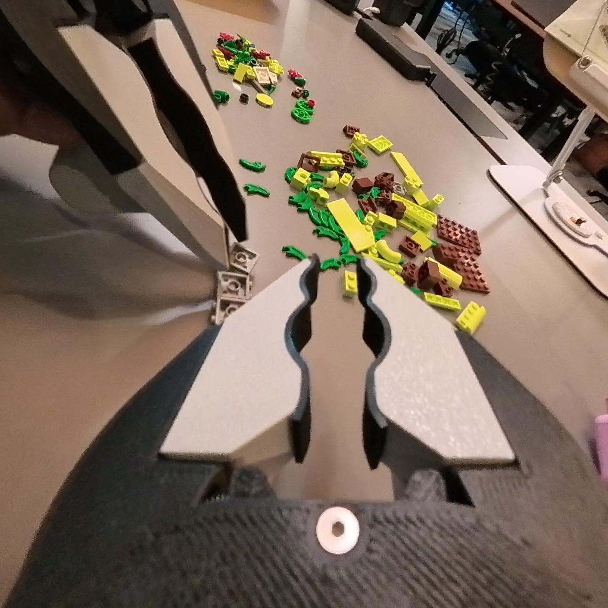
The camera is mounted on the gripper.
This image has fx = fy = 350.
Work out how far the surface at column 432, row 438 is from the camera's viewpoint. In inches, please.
Approximately 2.6 inches.
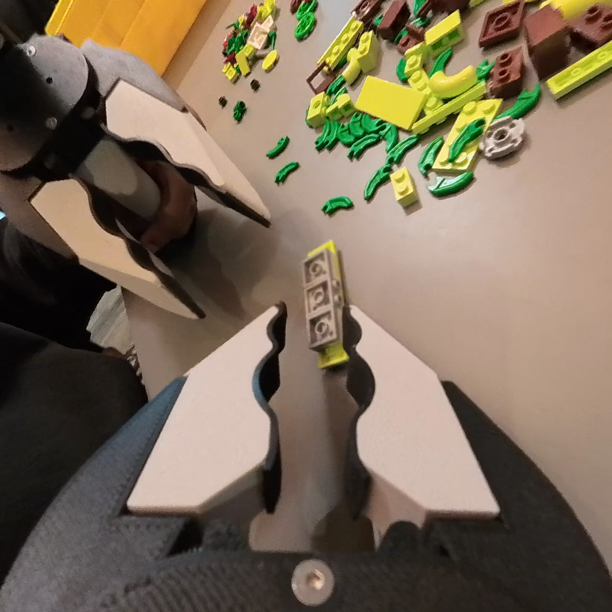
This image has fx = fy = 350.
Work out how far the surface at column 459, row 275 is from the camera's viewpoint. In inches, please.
Approximately 5.5 inches.
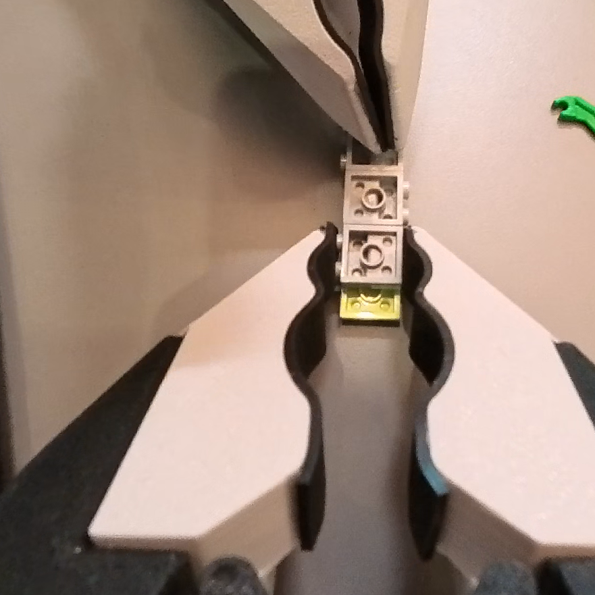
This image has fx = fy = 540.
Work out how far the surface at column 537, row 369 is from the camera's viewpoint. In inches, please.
Approximately 3.3 inches.
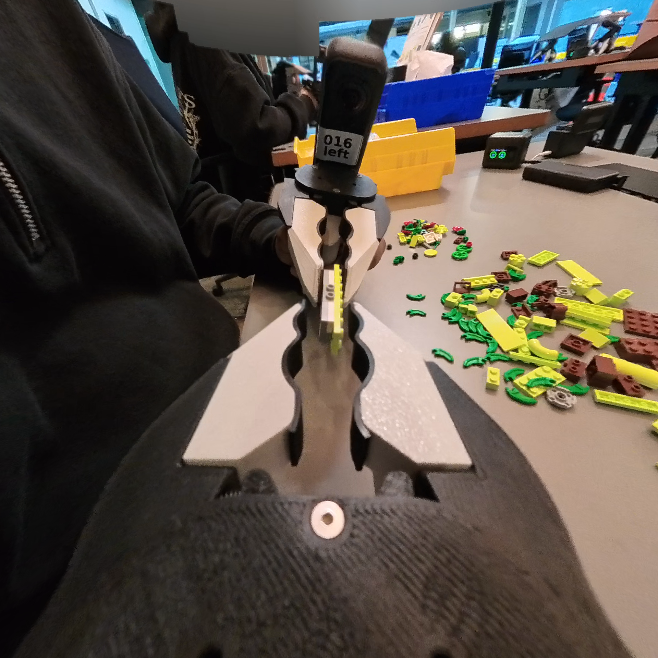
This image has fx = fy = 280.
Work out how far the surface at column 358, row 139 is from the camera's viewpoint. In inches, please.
Approximately 9.1 inches.
